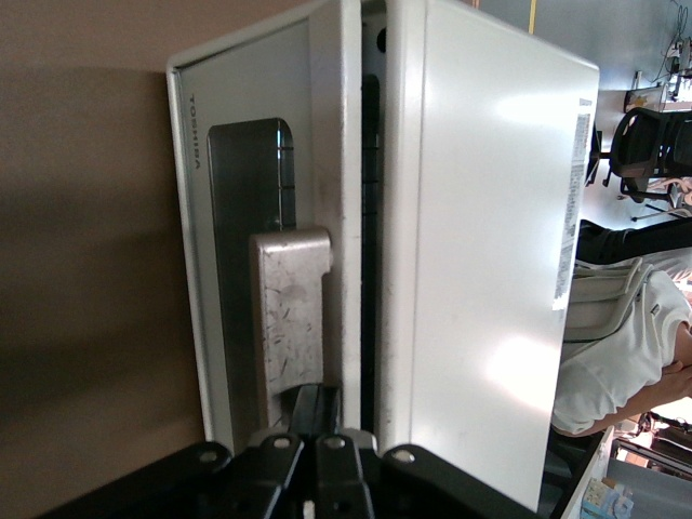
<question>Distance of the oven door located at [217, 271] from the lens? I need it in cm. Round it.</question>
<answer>around 25 cm</answer>
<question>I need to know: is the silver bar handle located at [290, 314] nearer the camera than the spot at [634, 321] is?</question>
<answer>yep</answer>
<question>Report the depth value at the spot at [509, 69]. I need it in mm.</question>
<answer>around 179 mm</answer>
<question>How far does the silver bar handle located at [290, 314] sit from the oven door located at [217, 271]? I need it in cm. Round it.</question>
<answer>around 13 cm</answer>
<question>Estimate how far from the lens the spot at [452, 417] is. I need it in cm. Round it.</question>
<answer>around 20 cm</answer>
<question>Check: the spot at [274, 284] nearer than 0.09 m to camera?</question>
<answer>nope</answer>
